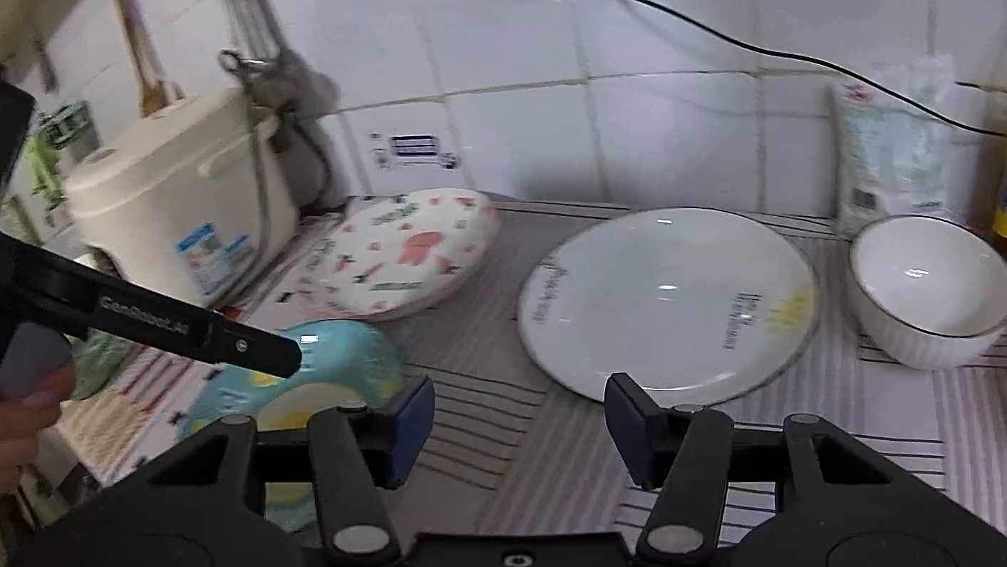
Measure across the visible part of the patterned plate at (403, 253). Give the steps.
Actual size ≈ 19.0 cm
Edges: (308, 294), (496, 214)
Size in the image = √((496 − 308)² + (294 − 214)²) = 204 px
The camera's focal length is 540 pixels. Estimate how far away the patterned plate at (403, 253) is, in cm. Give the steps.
Depth = focal length × actual size ÷ size in the image = 540 × 19.0 ÷ 204 = 50.3 cm
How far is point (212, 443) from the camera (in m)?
0.079
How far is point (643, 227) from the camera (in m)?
0.409
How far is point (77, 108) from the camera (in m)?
0.869
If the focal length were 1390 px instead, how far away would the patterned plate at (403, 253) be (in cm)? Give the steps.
Depth = focal length × actual size ÷ size in the image = 1390 × 19.0 ÷ 204 = 129.5 cm
